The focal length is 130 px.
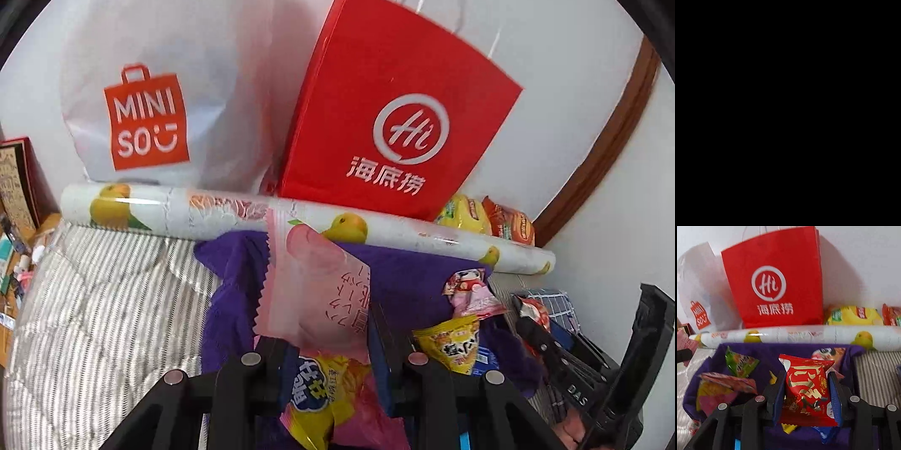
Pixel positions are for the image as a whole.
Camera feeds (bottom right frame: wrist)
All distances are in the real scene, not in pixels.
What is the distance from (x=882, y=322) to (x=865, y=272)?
15.0 cm

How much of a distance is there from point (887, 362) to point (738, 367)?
32.3 centimetres

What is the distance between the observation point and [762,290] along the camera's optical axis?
10.85 inches

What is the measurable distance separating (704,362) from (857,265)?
475mm

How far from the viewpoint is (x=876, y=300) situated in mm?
316

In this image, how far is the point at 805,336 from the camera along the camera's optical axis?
10.17 inches

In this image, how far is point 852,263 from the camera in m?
0.276

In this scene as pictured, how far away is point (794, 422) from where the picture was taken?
0.284 ft

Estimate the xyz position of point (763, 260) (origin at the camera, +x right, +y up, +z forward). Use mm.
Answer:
(-59, 161, 229)

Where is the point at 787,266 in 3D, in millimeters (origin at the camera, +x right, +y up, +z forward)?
(-6, 144, 227)

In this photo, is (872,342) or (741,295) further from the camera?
(741,295)

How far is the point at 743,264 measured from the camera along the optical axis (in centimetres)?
24.2

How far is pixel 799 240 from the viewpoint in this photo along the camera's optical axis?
0.622ft

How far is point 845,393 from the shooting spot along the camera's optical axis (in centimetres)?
7.8

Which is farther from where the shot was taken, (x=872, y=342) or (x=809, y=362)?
(x=872, y=342)

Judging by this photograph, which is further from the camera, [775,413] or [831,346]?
[831,346]

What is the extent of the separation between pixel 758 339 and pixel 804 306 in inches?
5.08
